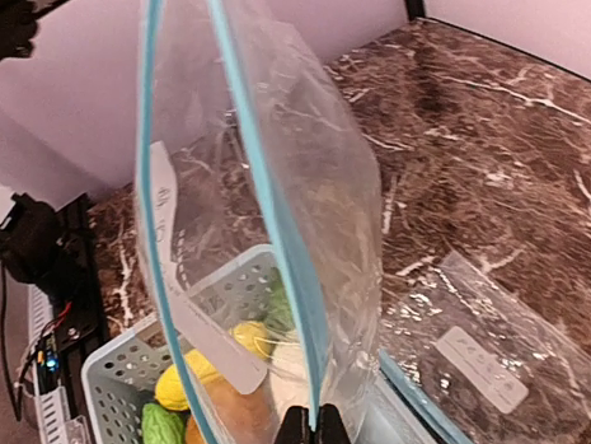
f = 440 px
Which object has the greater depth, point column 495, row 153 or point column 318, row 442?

Point column 495, row 153.

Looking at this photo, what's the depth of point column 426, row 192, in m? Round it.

0.46 m.

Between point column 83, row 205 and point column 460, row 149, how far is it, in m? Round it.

0.59 m.

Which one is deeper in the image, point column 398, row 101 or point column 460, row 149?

Point column 398, row 101.

